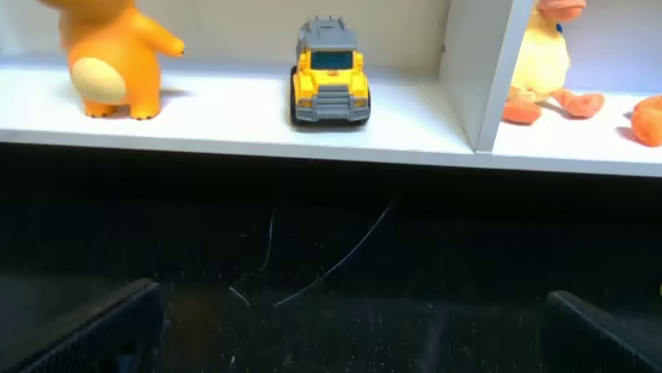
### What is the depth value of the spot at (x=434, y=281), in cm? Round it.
About 30 cm.

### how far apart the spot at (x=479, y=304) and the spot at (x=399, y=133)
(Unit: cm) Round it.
About 14 cm.

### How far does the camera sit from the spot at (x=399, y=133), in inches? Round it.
About 12 in.

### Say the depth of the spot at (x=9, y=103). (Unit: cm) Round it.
About 35 cm.

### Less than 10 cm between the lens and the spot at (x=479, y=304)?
No.

